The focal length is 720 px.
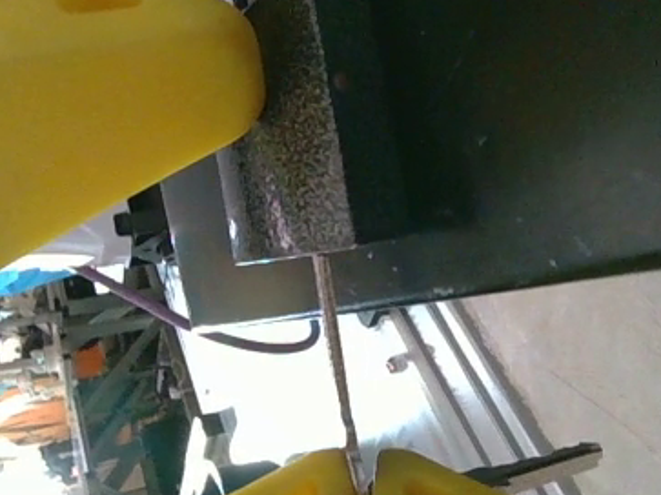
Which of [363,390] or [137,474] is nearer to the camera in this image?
[363,390]

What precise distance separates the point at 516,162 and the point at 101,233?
0.36 meters

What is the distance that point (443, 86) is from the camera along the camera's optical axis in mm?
67

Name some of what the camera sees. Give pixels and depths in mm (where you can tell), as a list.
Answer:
- padlock [297, 130]: 71 mm
- key [335, 348]

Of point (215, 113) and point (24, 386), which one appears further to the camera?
point (24, 386)

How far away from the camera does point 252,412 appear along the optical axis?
0.76 metres

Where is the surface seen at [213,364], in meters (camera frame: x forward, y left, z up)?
(0.876, 0.140, -0.142)

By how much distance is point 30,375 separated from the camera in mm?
3444

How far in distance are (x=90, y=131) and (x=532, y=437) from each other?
0.32 meters

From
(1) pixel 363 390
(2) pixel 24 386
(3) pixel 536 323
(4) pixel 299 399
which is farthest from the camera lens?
(2) pixel 24 386

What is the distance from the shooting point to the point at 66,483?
3542mm

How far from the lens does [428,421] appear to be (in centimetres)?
42.7

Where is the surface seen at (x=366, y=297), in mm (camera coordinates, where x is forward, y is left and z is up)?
(90, -5, -6)

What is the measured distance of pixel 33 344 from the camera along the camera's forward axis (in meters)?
3.57

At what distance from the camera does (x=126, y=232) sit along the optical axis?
39.5cm

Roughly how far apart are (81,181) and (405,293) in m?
0.04

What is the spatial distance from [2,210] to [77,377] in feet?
12.36

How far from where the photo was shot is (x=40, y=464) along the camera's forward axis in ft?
11.70
